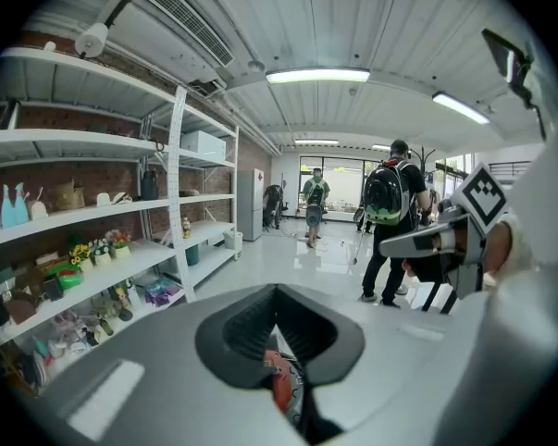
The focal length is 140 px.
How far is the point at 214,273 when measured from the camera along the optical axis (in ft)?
5.395

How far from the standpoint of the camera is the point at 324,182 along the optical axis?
99.73 inches

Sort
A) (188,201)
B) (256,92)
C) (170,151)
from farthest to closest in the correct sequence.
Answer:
(256,92)
(188,201)
(170,151)

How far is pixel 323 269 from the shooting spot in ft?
6.236

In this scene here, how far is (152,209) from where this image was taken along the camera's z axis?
122.1 centimetres

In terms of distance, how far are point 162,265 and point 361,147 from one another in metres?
5.966

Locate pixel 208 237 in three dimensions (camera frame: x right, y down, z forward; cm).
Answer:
(-74.9, 15.5, 139.8)

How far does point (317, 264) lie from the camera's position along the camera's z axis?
2.060m

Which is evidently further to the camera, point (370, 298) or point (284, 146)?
point (284, 146)

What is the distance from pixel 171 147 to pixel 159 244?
0.823 metres

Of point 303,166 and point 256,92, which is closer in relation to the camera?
point 256,92

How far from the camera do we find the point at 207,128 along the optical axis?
1302 mm

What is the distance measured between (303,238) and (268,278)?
1.712m

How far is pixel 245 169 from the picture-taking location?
10.768 feet

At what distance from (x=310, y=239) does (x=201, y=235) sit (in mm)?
2044

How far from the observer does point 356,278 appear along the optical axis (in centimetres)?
165.5

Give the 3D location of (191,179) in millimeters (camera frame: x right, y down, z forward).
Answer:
(-1216, -594, 1704)

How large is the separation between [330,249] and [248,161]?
9.417 feet

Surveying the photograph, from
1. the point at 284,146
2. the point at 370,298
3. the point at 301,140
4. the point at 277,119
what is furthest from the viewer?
the point at 284,146

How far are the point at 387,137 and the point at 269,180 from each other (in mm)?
3978

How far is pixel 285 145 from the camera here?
4826 mm

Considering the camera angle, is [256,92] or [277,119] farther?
[277,119]

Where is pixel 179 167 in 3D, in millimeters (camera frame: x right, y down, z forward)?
(-1243, -701, 1470)
